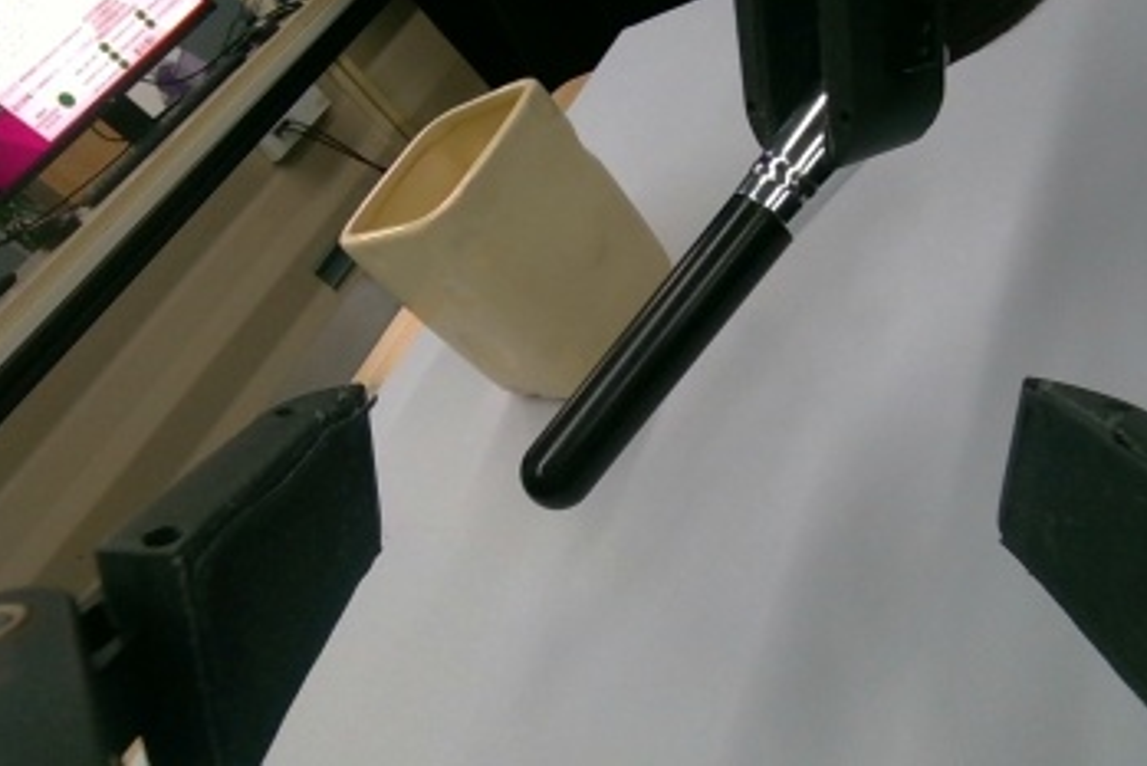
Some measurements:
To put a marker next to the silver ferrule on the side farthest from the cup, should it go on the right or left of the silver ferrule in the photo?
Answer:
Right.
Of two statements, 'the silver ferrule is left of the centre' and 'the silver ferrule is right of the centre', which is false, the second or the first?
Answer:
The first.
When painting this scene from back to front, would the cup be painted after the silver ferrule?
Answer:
No.
